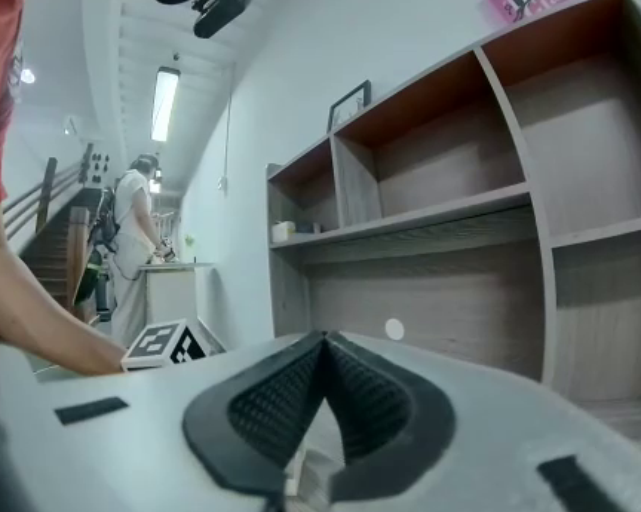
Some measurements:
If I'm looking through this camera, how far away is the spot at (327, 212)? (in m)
Depth: 0.640 meters.
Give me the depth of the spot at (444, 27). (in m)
Around 0.307 meters.
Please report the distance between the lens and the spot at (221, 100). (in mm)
It's about 1789 millimeters away.
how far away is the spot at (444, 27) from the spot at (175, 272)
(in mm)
I'd say 1599 millimeters.
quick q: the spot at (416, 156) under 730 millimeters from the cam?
yes
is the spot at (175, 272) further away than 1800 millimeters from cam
no
